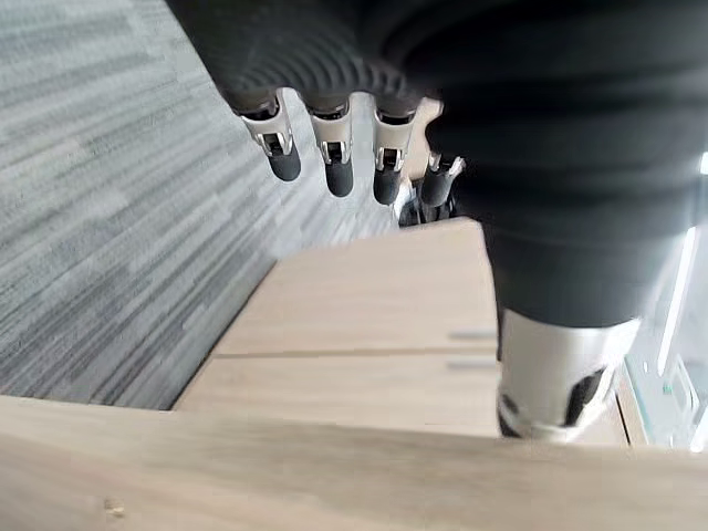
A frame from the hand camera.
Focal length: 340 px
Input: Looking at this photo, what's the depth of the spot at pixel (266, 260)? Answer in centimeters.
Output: The depth is 107.2 cm.
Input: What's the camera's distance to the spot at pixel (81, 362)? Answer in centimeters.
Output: Around 63.0 cm.
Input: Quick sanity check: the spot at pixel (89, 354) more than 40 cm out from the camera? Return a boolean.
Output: True
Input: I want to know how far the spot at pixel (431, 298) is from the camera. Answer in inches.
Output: Its depth is about 27.0 in.
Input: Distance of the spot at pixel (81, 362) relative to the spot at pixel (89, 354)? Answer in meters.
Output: My estimate is 0.018 m.
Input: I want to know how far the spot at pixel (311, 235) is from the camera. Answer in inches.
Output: I'd say 51.1 in.
